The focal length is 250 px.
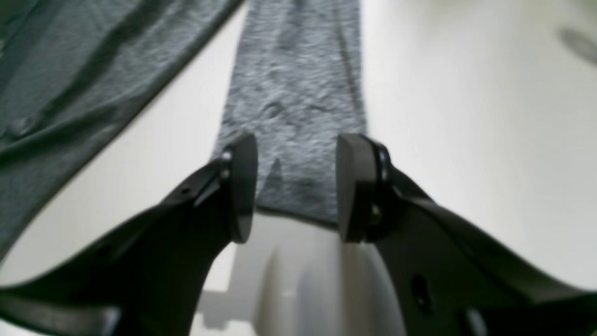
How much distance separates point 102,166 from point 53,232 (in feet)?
0.211

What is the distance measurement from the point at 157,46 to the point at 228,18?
6.7cm

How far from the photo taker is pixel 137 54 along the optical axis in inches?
8.81

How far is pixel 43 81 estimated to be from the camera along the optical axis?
256 mm

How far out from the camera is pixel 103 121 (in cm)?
21.7

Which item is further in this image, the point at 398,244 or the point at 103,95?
the point at 103,95

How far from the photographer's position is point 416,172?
146 mm

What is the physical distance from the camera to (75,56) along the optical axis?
0.248 m

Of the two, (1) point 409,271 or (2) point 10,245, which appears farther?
(2) point 10,245

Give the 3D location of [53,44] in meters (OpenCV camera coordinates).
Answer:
(-0.272, -0.138, 0.270)

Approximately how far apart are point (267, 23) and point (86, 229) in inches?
8.45

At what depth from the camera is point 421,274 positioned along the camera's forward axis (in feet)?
0.229

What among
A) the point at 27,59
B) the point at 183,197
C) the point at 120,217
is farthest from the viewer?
the point at 27,59

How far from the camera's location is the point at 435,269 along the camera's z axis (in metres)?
0.064

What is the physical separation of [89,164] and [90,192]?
28 millimetres

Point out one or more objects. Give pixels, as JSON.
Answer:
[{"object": "cuff", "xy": [294, 140]}]

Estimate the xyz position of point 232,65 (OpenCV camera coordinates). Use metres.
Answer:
(-0.057, -0.085, 0.203)

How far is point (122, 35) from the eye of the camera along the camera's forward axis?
0.783ft
